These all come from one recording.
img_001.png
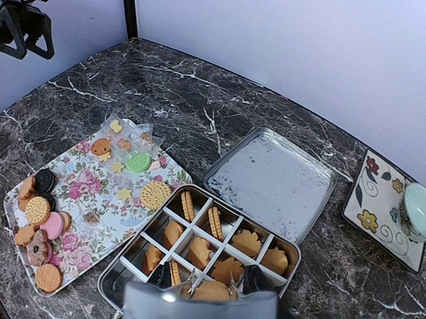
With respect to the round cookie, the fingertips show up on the right side of the frame.
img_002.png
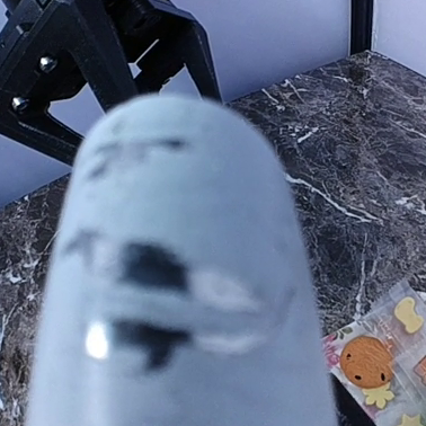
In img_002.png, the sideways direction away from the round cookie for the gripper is left.
